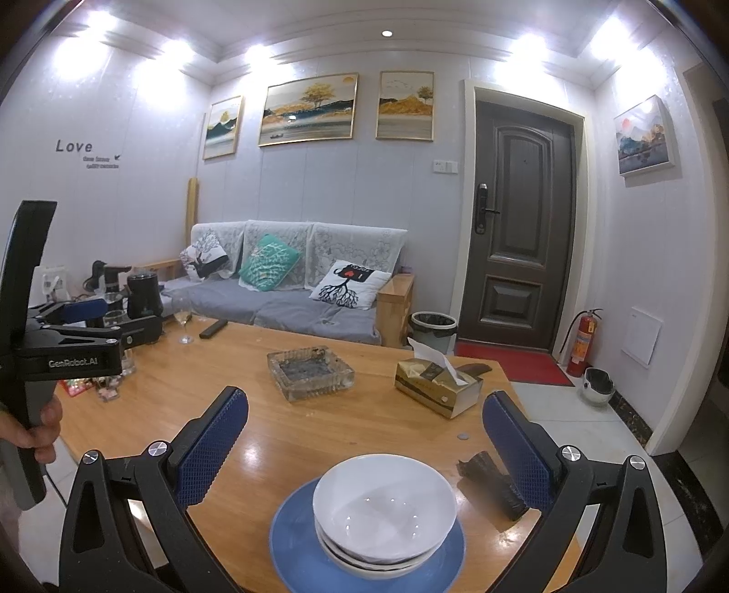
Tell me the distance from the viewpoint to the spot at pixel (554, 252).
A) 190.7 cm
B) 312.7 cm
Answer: A
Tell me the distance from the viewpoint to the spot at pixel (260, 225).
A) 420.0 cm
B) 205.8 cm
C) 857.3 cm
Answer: B
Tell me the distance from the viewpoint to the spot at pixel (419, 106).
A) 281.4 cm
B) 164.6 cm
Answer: B
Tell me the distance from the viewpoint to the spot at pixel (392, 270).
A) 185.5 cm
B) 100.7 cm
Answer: A
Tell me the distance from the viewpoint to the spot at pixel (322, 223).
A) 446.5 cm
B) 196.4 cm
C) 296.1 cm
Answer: B
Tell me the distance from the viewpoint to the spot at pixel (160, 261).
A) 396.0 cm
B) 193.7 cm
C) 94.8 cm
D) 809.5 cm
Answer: B
